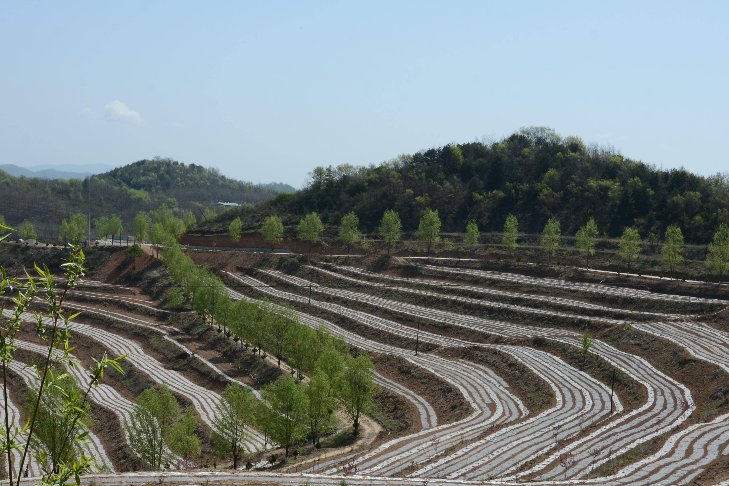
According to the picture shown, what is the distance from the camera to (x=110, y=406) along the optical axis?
1850 inches

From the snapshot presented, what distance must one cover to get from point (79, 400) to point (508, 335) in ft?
166

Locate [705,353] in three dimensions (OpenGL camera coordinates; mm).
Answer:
(22377, -7242, -41275)

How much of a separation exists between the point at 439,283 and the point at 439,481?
162ft

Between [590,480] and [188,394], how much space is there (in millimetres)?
33012

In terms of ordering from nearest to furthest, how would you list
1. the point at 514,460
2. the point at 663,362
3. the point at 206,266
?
the point at 514,460 < the point at 663,362 < the point at 206,266

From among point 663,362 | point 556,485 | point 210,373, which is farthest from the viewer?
point 210,373

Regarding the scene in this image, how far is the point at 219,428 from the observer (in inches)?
1329

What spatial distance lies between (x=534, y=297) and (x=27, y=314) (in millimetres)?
56740

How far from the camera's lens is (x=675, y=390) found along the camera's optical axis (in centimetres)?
3701

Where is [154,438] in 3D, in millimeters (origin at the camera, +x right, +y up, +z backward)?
(-10997, -10289, -33830)

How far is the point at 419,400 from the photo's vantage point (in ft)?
139

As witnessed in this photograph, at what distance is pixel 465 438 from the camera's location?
30944 mm

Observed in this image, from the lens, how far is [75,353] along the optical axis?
59180mm

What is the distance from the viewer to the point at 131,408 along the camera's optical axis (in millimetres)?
46525

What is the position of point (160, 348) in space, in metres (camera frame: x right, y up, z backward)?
(-18.94, -9.92, -60.13)

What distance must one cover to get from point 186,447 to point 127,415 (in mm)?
13049

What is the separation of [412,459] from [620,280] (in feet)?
135

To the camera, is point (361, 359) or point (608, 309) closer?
point (361, 359)

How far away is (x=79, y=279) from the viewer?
583 cm

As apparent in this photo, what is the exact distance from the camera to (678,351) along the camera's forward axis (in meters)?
42.2

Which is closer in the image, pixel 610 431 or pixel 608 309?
pixel 610 431

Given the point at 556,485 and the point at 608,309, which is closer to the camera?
the point at 556,485
